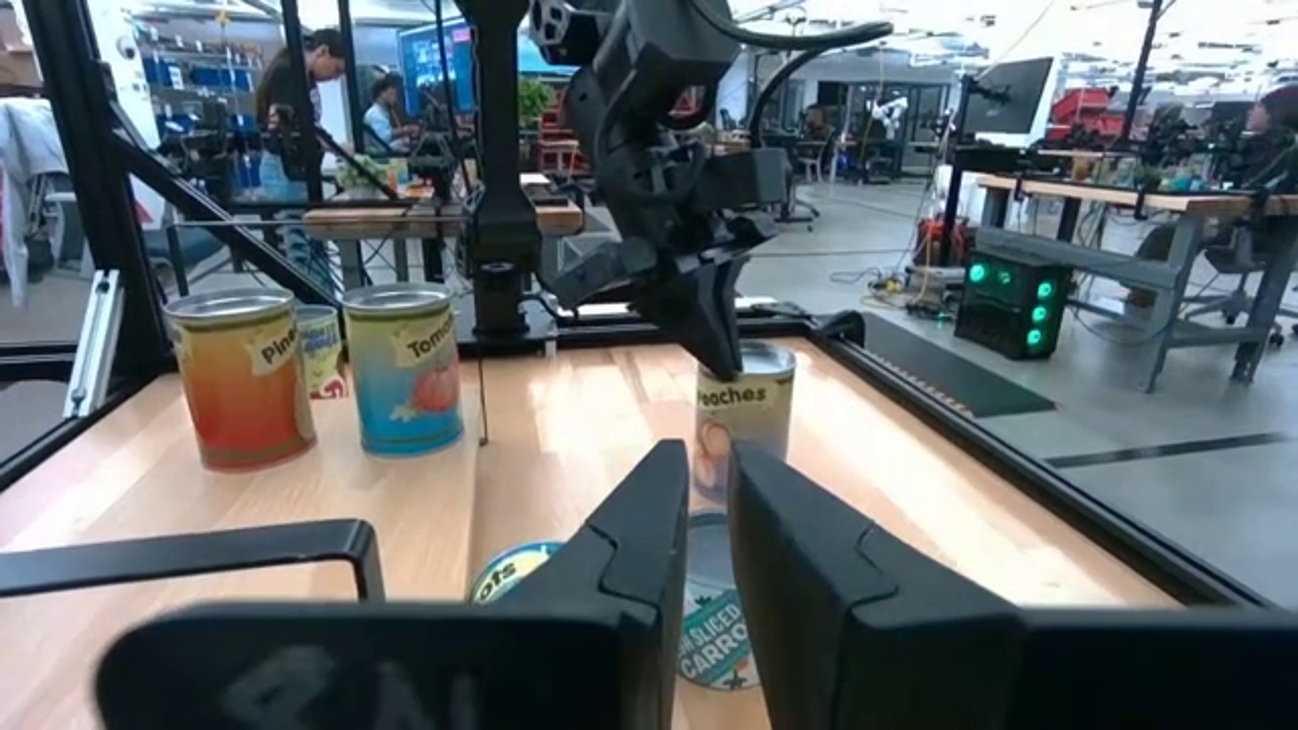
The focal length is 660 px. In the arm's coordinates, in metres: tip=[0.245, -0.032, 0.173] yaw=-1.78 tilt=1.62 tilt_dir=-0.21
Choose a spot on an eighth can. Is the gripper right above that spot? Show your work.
Eighth can: at (745, 406)
Where the gripper would land: below the picture
Error right in the picture ≈ 0.049 m
Error up in the picture ≈ 0.298 m
Picture right, in the arm's axes = (cos(yaw), sin(yaw)) = (cos(-1.78), sin(-1.78)) = (-0.208, -0.978)
Picture up, in the arm's axes = (-sin(yaw), cos(yaw)) = (0.978, -0.208)
Move = error right · picture right + error up · picture up = 0.049 · (-0.208, -0.978) + 0.298 · (0.978, -0.208) = (0.281, -0.110) m
Goal = tip + move = (0.245, -0.032) + (0.281, -0.110) = (0.526, -0.142) m
Length of the move = √(0.281² + (-0.110)²) = 0.302 m
Lined up (within 0.02 m)? 0.302 ≥ 0.02, so no
